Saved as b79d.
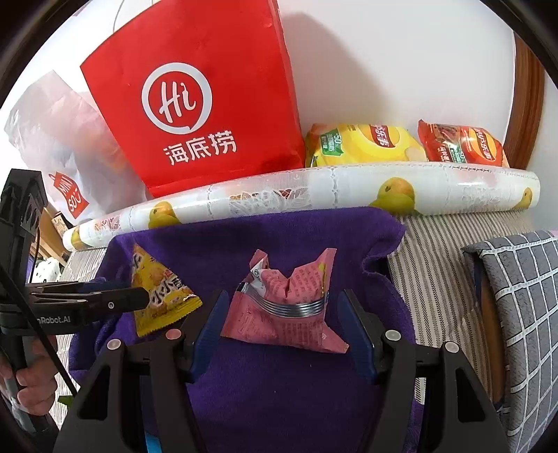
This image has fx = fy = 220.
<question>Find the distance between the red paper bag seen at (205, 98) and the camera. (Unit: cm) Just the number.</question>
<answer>16.5</answer>
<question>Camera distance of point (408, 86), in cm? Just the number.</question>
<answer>23.0</answer>
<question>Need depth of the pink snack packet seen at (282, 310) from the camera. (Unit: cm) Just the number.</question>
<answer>12.9</answer>
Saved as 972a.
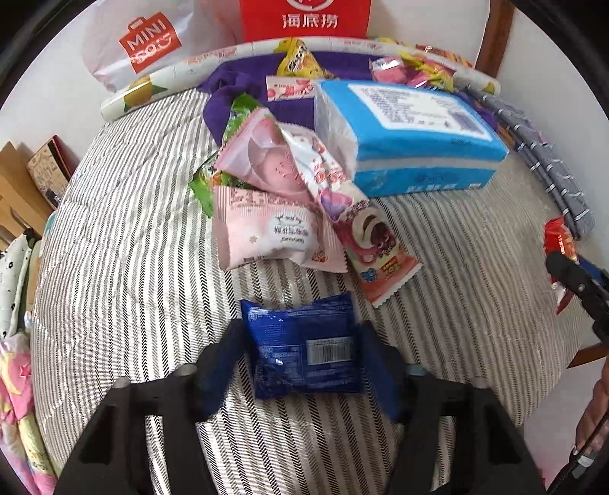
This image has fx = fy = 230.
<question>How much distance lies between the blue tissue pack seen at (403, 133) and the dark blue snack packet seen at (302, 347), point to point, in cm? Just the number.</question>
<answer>13.1</answer>
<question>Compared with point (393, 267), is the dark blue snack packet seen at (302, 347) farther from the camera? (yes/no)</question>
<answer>No</answer>
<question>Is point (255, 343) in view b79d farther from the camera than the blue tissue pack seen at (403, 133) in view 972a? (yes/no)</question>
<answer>Yes</answer>
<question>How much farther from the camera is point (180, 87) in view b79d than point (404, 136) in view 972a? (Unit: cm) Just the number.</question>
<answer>4.0</answer>
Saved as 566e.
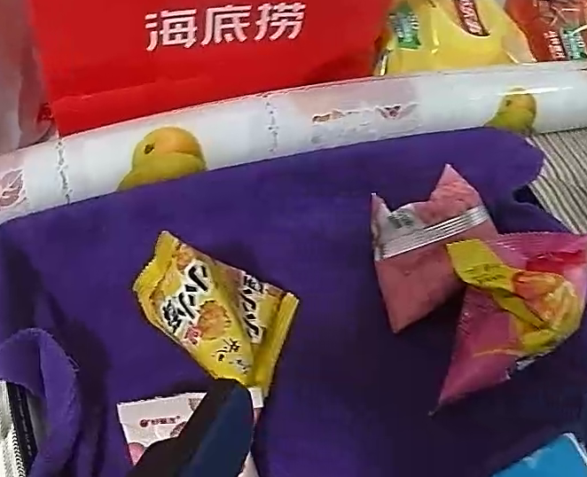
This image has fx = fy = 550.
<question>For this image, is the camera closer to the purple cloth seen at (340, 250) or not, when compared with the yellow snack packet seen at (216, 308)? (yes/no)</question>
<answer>No</answer>
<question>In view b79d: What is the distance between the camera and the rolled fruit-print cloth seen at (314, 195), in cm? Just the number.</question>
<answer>19.2</answer>
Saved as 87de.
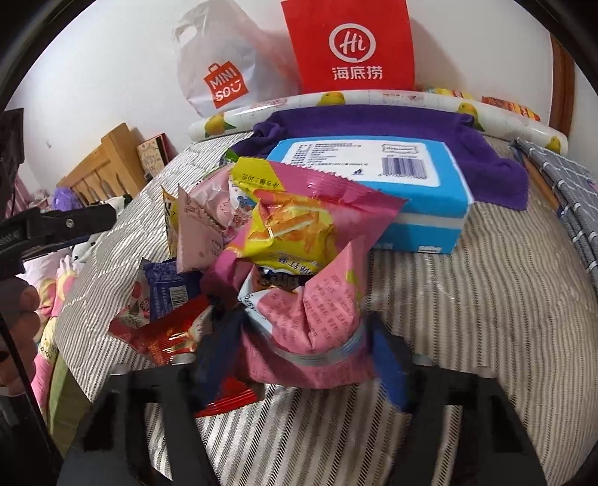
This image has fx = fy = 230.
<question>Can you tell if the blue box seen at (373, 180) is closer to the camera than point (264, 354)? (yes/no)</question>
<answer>No</answer>
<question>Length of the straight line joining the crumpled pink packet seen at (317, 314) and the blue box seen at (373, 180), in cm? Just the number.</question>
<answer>9.3</answer>
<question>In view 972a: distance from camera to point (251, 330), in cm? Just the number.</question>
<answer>10.9</answer>
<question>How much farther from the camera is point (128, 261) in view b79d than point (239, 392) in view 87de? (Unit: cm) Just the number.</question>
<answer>12.3</answer>
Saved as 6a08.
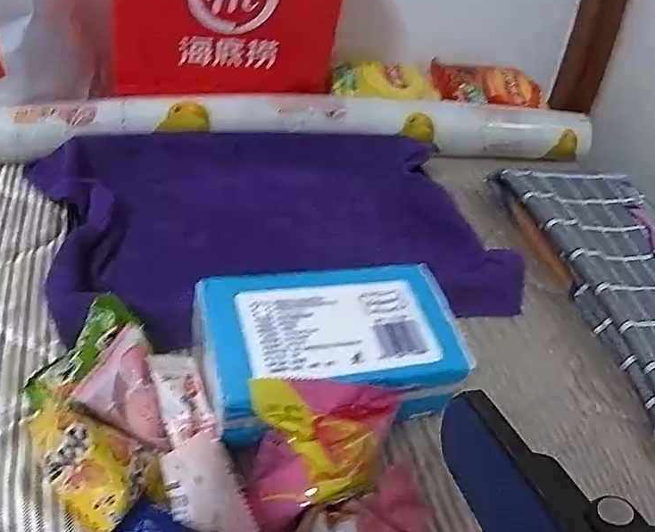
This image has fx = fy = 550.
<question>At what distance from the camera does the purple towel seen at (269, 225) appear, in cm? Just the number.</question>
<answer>46.1</answer>
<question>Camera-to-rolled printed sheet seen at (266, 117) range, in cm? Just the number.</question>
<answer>50.7</answer>
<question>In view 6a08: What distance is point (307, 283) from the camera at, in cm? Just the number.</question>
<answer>34.1</answer>
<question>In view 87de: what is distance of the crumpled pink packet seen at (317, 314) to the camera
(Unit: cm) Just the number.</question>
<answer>8.8</answer>
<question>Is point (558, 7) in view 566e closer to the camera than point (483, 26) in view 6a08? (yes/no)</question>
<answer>Yes</answer>
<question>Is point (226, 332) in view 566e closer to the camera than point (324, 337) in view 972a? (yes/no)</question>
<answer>No</answer>
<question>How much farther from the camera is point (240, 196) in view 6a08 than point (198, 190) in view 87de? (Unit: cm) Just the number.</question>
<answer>28.5</answer>
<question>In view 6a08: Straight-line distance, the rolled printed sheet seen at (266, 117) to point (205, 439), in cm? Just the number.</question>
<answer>35.4</answer>
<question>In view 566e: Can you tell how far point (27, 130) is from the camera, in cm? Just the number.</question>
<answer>34.1</answer>
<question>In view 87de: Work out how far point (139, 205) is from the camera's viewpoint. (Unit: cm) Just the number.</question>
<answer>32.4</answer>
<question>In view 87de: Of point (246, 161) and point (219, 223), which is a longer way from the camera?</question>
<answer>point (219, 223)</answer>
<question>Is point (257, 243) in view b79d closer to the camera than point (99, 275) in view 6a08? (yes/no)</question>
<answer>Yes</answer>
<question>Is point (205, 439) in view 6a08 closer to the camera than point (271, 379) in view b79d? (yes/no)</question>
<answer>No</answer>
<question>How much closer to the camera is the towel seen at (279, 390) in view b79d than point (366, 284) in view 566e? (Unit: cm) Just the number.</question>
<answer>18.4</answer>
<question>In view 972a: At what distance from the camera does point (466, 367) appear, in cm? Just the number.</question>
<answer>11.0</answer>
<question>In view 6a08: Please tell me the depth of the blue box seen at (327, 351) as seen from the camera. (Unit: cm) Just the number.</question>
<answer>30.6</answer>
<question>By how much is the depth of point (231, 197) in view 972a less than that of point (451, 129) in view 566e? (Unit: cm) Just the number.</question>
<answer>22.9</answer>
